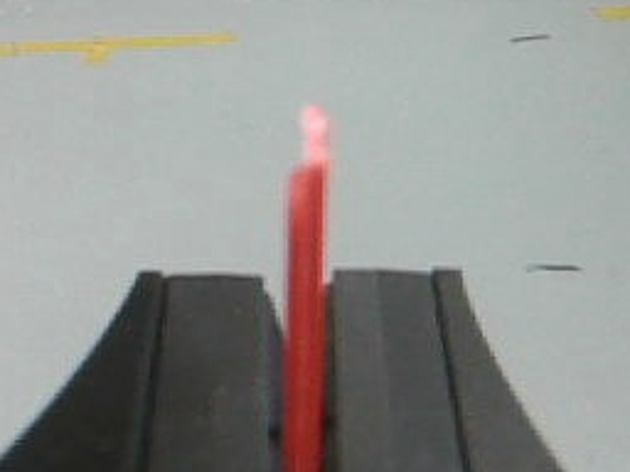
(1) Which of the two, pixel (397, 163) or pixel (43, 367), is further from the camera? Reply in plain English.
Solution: Farther: pixel (397, 163)
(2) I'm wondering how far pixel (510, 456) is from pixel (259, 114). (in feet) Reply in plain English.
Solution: Around 6.2 feet.
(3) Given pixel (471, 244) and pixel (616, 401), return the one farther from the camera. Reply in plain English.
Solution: Pixel (471, 244) is further.
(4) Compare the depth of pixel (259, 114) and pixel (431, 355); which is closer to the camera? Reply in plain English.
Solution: Closer: pixel (431, 355)
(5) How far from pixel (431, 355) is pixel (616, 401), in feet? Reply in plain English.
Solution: roughly 4.5 feet
